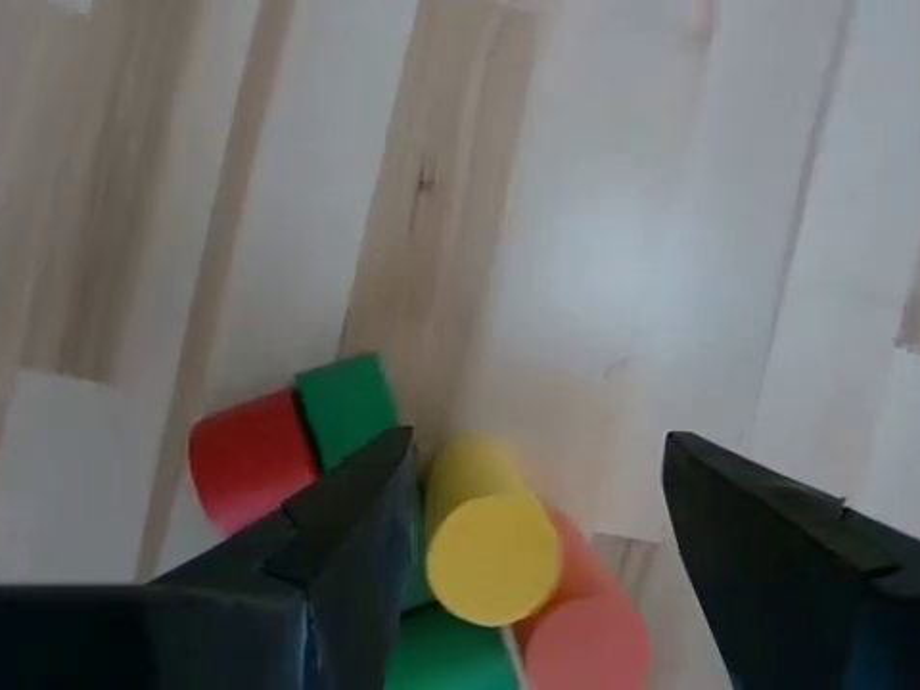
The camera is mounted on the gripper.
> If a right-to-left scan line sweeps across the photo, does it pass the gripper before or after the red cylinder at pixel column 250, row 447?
before
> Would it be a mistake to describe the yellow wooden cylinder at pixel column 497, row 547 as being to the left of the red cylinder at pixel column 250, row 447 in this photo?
yes
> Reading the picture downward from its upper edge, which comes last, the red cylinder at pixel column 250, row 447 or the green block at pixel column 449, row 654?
the green block
